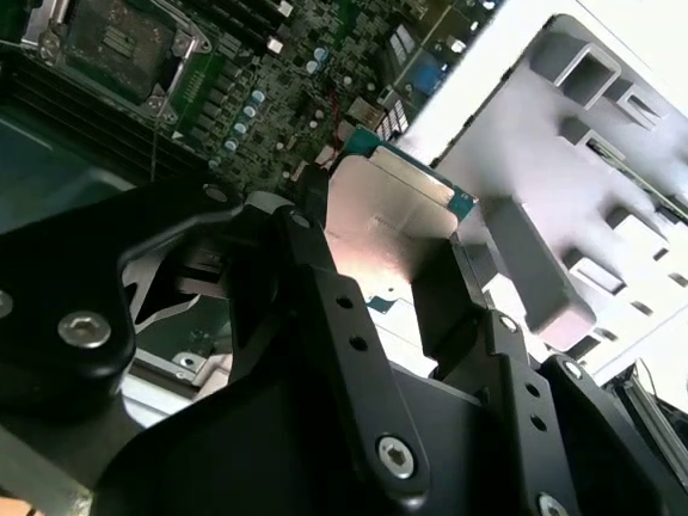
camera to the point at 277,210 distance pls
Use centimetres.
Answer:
about 11.3 centimetres
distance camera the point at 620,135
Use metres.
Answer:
about 0.343 metres
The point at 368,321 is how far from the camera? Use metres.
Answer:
about 0.085 metres
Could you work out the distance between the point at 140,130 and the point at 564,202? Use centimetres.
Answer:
about 32.4 centimetres
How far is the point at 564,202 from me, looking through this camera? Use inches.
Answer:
about 14.7 inches
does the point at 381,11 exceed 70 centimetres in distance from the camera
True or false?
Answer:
false
